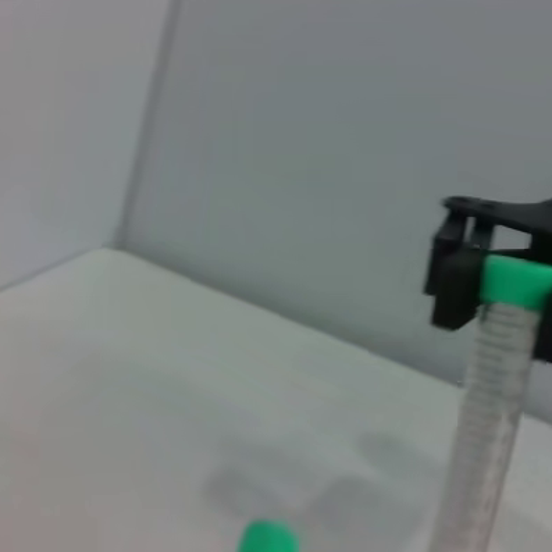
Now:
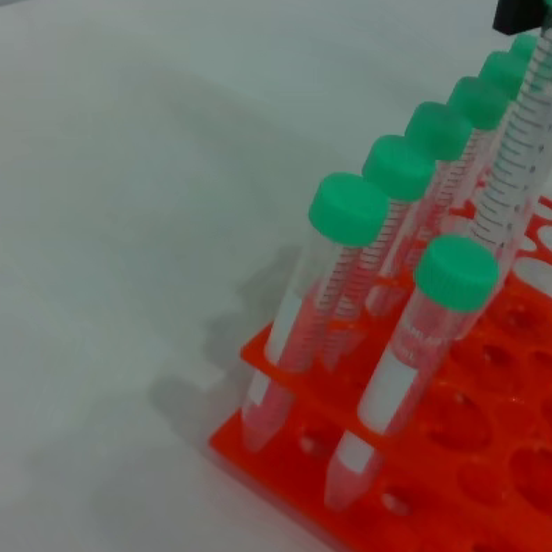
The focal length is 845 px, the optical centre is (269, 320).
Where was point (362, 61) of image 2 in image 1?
[91, 458]
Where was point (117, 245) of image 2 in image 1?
out of view
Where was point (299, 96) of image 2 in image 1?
[11, 539]
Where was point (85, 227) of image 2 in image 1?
out of view
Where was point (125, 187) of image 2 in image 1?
out of view
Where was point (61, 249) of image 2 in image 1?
out of view
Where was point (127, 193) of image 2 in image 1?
out of view
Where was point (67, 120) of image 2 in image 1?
out of view
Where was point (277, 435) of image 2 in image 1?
out of view
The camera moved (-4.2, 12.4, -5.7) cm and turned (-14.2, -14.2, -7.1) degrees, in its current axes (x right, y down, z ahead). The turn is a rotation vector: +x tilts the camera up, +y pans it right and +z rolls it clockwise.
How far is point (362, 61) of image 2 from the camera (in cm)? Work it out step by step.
Same point in image 1: (91, 458)
Lens distortion: small
With the camera's turn undone = (91, 458) rotated by (14.2, 14.2, 7.1) degrees = (302, 236)
Parallax in y = 236 - 61 = 175 px
Pixels from centre = 236 - 320 = -84 px
Depth = (focal length · move down - pixels from centre · move ahead) / parallax = (845 · 12.4 - (-84) · (-5.7)) / 175 = (10478 - 478.8) / 175 = 9999.2 / 175 = 57.1 cm
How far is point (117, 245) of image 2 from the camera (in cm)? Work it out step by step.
Same point in image 1: out of view, so can't triangulate
Estimated depth ≈ 35.8 cm
